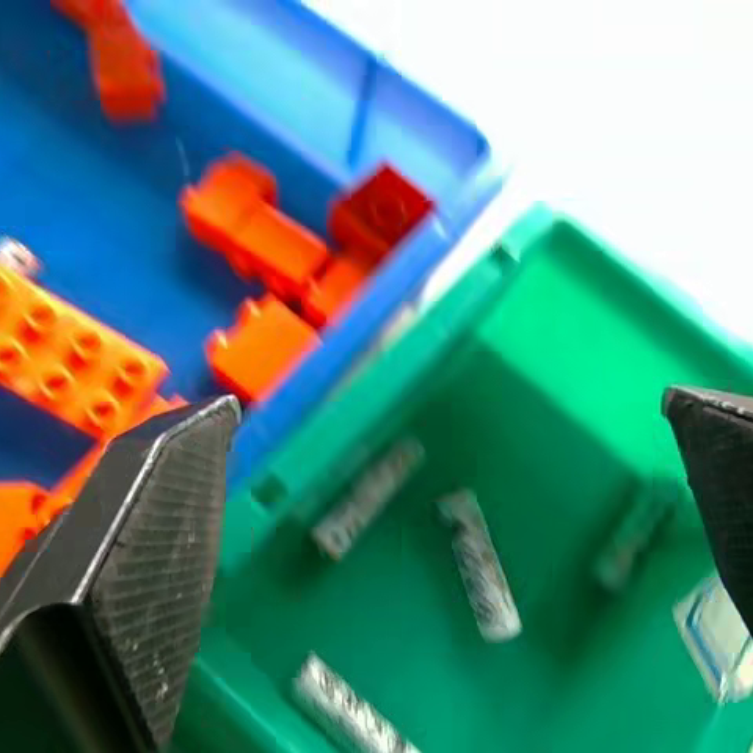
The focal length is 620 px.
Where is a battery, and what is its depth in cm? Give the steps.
Pixel: (490, 596)
Edge pixels: (453, 494), (506, 641)
Apparent size = √((506 - 453)² + (641 - 494)²) = 156 px
Actual size ≈ 4.8 cm
Distance = focal length · actual size / apparent size = 620 · 4.8 / 156 = 19.1 cm
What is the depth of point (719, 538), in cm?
8.7
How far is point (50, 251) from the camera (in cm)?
20.7
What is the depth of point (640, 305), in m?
0.180
